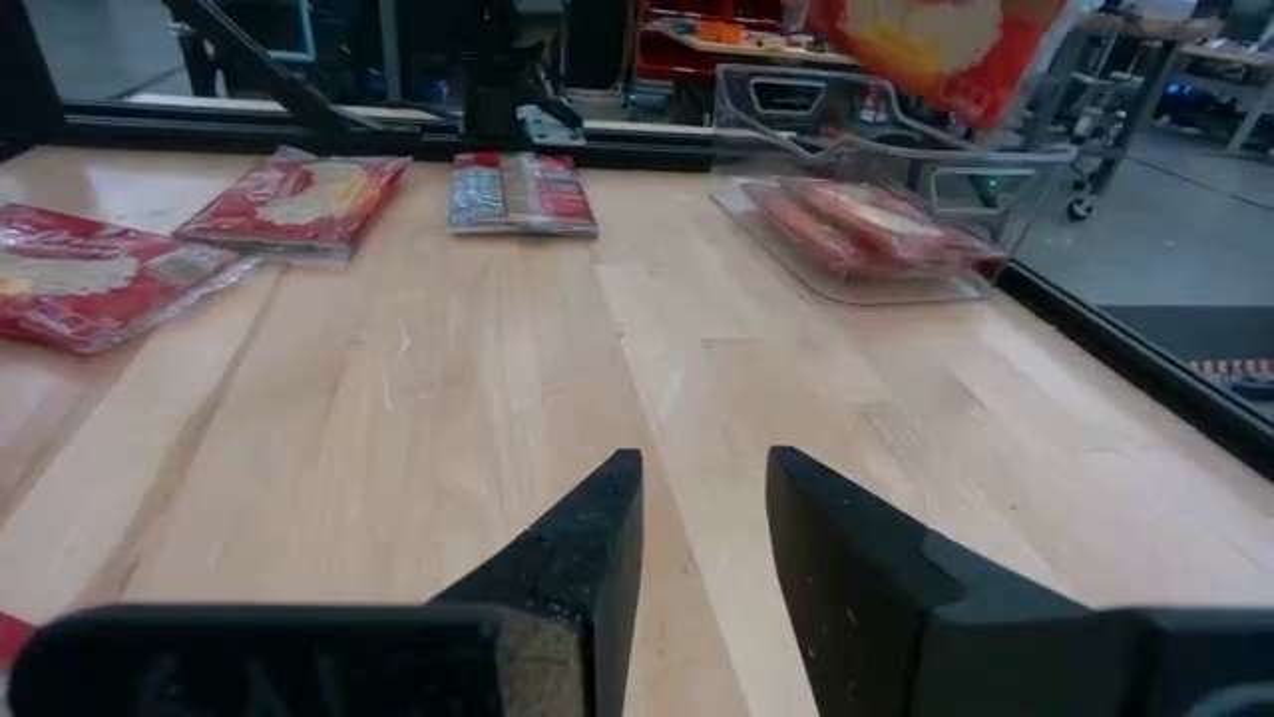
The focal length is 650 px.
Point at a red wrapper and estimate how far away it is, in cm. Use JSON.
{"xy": [520, 196], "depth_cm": 48.7}
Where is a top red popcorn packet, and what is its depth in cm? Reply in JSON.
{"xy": [948, 48], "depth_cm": 37.4}
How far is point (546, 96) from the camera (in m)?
0.59
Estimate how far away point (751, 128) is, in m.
0.50
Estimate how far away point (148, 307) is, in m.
0.31
